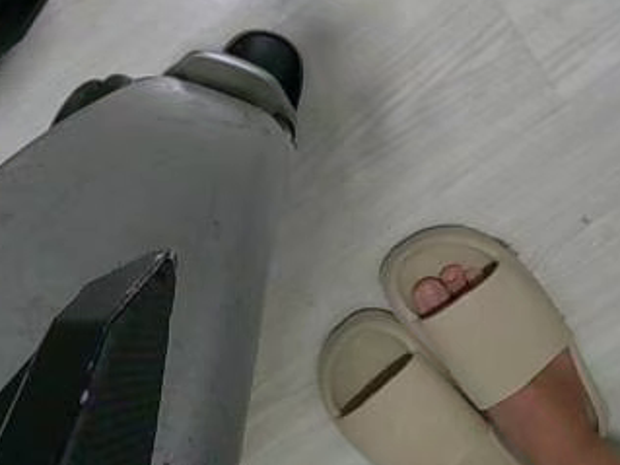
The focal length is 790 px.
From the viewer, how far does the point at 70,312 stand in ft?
0.303

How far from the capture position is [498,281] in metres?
0.573

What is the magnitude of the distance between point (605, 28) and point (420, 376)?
298 mm

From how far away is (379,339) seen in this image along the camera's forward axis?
0.619 metres

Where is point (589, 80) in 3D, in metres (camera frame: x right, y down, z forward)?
(0.212, -0.115, 0.591)

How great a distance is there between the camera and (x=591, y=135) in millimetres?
601

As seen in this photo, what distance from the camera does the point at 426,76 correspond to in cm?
58.8

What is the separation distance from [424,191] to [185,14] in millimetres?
224

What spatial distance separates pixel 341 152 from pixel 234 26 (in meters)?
0.124

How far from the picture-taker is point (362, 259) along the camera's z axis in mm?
628

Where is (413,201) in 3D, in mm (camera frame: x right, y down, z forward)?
(79, -24, 616)

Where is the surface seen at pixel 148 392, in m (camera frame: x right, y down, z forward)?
(-0.020, 0.019, 0.100)

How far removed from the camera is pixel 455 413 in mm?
611

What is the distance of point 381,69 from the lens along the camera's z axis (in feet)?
1.925

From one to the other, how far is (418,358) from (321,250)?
112 mm

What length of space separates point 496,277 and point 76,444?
0.520m

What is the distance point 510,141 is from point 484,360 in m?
0.166

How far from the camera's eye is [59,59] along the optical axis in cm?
58.9
